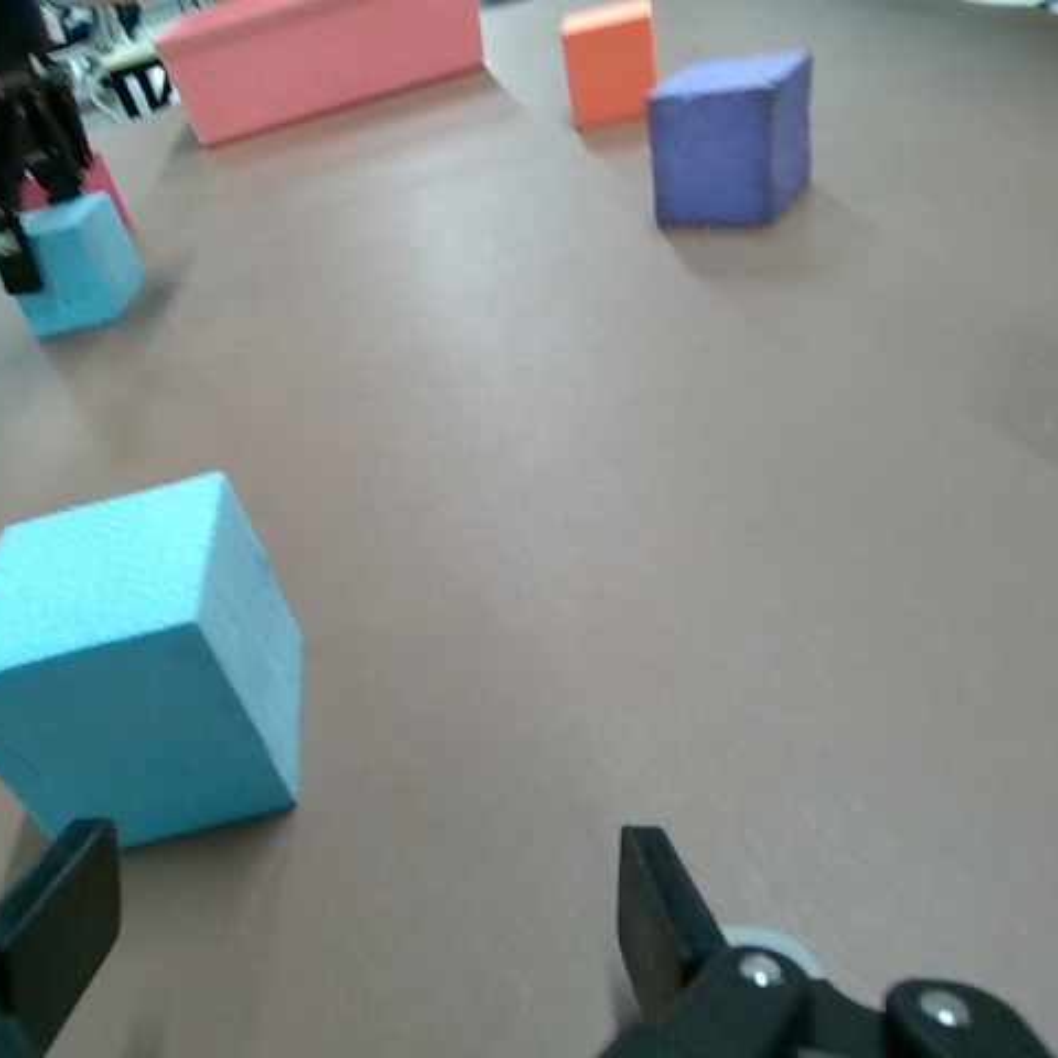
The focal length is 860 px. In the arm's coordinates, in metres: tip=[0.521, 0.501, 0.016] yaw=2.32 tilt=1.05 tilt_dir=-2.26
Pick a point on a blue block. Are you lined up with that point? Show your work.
Blue block: at (115, 666)
Spot straight below the gripper: (411, 910)
Gap right in the picture ~ -0.048 m
Gap up in the picture ~ 0.030 m
Picture right, in the arm's axes = (cos(yaw), sin(yaw)) = (cos(2.32), sin(2.32)) = (-0.681, 0.732)
Picture up, in the arm's axes = (-sin(yaw), cos(yaw)) = (-0.732, -0.681)
Move = gap right * picture right + gap up * picture up = -0.048 * (-0.681, 0.732) + 0.030 * (-0.732, -0.681) = (0.011, -0.056) m
Target = tip + move = (0.521, 0.501) + (0.011, -0.056) = (0.532, 0.445) m
Length of the move = sqrt(0.011**2 + (-0.056)**2) = 0.057 m
Lined up (within 0.02 m)? 0.057 >= 0.02, so no
